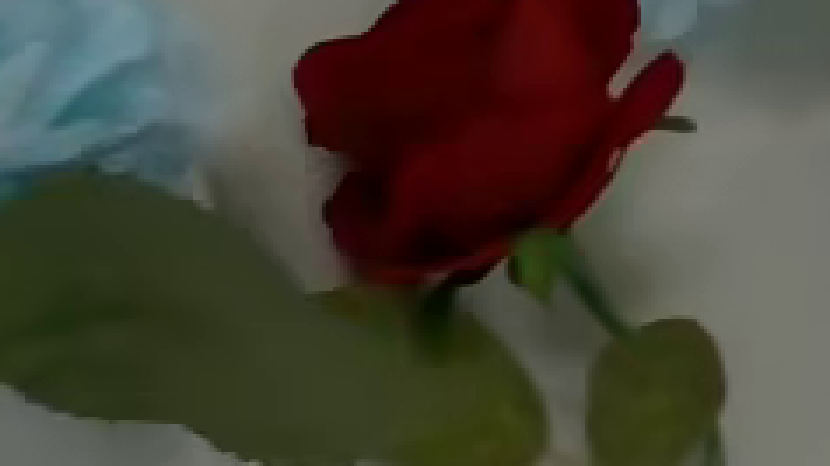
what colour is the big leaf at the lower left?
dark green
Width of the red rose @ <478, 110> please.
2.4 inches
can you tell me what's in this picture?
a dim, blurry close-up of a red rose with green leaves on a pale surface, with pale blue petals at the upper left.
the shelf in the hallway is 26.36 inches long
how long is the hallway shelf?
the hallway shelf is 26.36 inches long.
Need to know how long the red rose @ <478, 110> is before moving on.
3.5 inches
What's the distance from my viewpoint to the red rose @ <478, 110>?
11.5 inches
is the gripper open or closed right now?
can't tell, there's no gripper visible in the photo.
